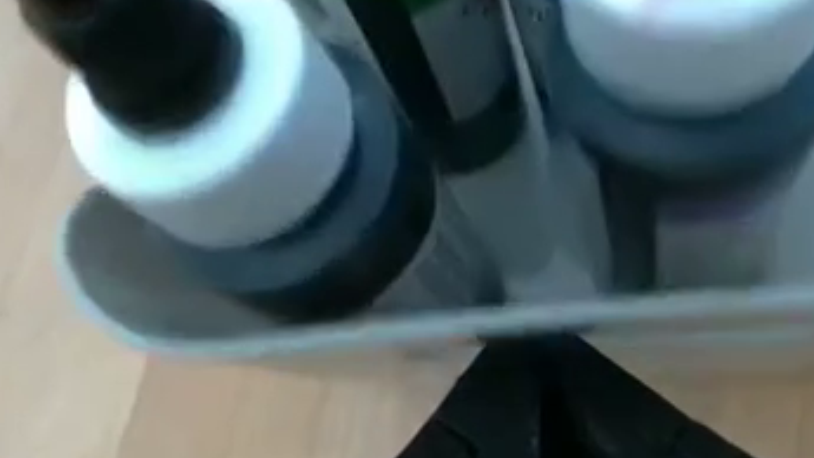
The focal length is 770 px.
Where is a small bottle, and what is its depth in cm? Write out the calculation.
Position in the image: (251, 149)
Edge pixels: (125, 202), (298, 21)
Span in the image = √((298 − 125)² + (202 − 21)²) = 250 px
Real span ≈ 2.6 cm
Distance from the camera = focal length × real span / span in the image = 770 × 2.6 / 250 = 8.0 cm
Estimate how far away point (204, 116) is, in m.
0.078
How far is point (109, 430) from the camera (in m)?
0.176
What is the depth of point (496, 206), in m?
0.163
